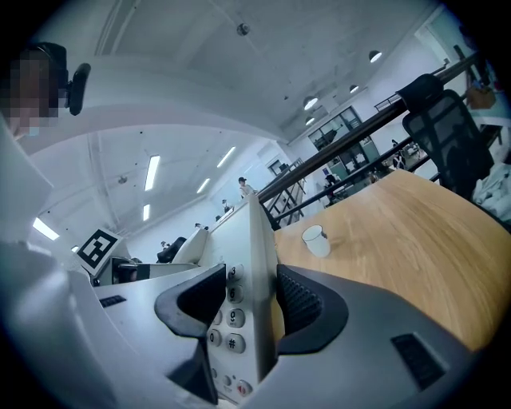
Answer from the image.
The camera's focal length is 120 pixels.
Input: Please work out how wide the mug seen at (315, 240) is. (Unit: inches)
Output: 2.6
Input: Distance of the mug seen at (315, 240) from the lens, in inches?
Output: 13.2
